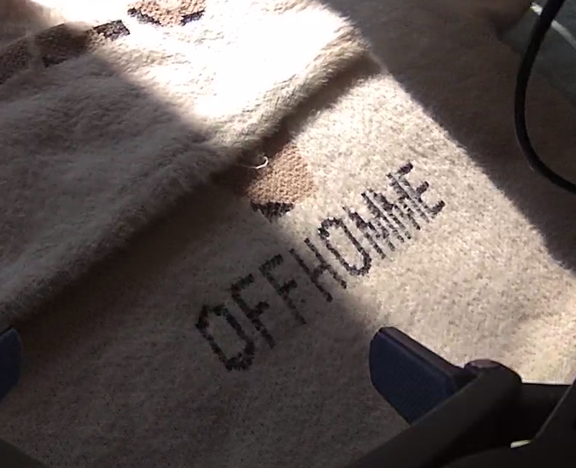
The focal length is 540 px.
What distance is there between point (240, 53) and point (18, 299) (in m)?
0.194

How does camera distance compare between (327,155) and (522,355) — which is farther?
(327,155)

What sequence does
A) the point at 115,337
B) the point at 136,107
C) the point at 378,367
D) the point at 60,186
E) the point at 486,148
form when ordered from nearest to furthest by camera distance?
the point at 378,367, the point at 115,337, the point at 60,186, the point at 136,107, the point at 486,148

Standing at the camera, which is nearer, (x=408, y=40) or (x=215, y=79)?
(x=215, y=79)

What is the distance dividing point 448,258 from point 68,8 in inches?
11.17

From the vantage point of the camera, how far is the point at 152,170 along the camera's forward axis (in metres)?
0.262

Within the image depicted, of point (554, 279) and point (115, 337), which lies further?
point (554, 279)

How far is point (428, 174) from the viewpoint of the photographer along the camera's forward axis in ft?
0.977

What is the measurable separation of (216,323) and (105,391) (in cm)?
5.7

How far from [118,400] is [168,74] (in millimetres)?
185

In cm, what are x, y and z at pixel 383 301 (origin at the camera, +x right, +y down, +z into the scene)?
(4.6, 3.3, 25.6)

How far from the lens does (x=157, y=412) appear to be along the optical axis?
21.0cm

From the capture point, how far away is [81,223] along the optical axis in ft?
0.792

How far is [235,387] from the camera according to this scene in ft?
0.730

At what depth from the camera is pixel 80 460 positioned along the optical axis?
0.194 meters

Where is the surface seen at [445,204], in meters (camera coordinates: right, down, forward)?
(0.089, -0.015, 0.291)

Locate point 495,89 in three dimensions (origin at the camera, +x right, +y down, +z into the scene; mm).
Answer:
(146, -96, 342)

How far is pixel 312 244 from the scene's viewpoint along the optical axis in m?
0.262

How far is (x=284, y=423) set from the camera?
21.9 cm

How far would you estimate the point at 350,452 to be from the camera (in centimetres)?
21.8

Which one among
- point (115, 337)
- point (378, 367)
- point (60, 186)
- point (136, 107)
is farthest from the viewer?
point (136, 107)

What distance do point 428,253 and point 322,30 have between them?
16.2 centimetres

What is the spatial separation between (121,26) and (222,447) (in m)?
0.251
